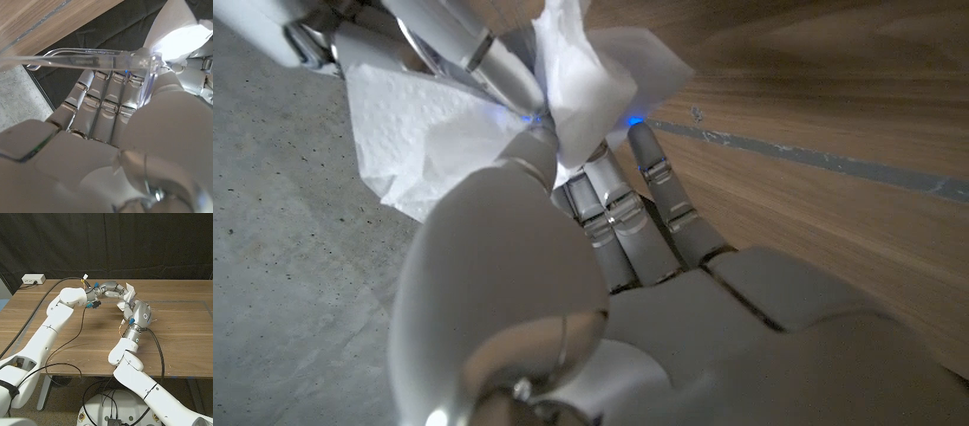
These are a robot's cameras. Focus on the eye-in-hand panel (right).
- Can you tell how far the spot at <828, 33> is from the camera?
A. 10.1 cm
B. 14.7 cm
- B
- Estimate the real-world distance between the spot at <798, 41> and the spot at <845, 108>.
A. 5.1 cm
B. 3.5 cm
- A
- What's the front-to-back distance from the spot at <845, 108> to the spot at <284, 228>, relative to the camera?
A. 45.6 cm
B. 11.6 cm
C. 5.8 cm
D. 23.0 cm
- A
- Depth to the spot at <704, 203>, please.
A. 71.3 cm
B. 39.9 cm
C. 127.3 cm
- B
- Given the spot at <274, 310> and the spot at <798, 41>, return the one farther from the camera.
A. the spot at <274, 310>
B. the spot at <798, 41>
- A
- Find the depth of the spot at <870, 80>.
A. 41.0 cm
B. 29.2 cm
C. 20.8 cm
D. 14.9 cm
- D
